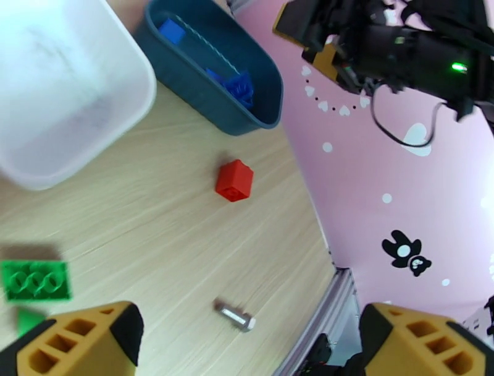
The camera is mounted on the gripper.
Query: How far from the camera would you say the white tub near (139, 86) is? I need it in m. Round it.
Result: Approximately 0.20 m.
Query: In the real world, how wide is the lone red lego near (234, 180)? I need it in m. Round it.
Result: The lone red lego near (234, 180): about 0.04 m.
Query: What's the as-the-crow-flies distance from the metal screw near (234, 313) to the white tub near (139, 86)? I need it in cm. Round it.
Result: roughly 26 cm
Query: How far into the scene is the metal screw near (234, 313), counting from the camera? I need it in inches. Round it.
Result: I'd say 11 in.
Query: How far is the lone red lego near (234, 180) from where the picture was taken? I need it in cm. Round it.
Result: Estimated at 31 cm.
